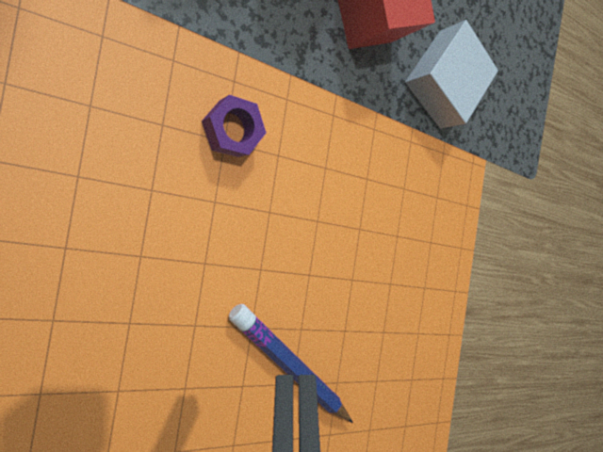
pixel (228, 193) distance from fingertips - 13.9 cm
gripper advance to level with the block near (452, 75) - 20.9 cm
jaw tip to the nut near (247, 120) distance - 15.2 cm
gripper translation to the block near (382, 20) - right by 4.7 cm, up by 7.7 cm, forward by 17.8 cm
